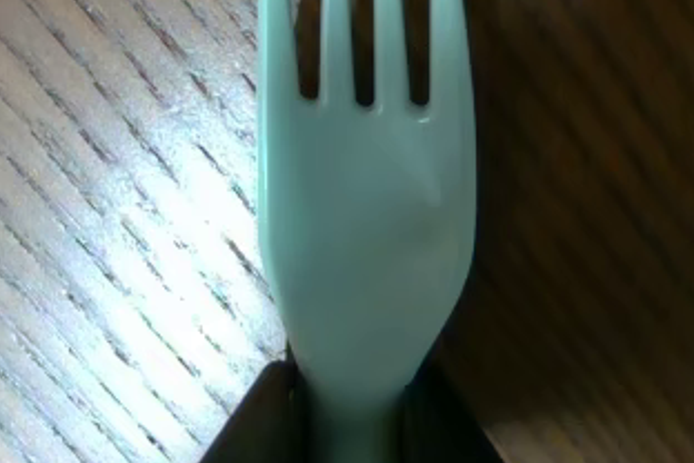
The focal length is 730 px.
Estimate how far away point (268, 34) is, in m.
0.08
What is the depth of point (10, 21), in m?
0.09
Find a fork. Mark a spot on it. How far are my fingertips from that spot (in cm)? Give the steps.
Where the fingertips would meet: at (331, 401), depth ≈ 9.5 cm
Fork: at (365, 168), depth ≈ 8.0 cm
Forward = object depth − fingertip depth = 8.0 − 9.5 = -1.5 cm
Right of the fingertips ≈ 0.4 cm
Down from the fingertips ≈ -3.1 cm
Total distance = √(forward² + right² + down²) = √((-1.5)² + 0.4² + (-3.1)²) = 3.5 cm
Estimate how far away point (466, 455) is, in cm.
6.7
